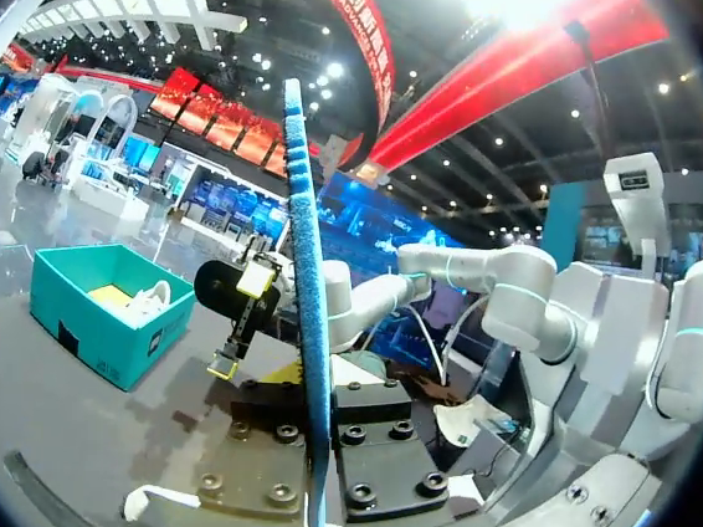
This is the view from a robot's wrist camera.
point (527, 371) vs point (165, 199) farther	point (165, 199)
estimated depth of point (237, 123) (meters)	5.65
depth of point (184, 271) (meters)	3.56
